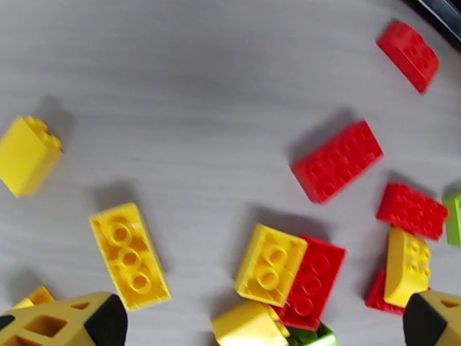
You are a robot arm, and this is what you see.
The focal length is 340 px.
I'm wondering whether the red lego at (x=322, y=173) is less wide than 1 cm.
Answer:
no
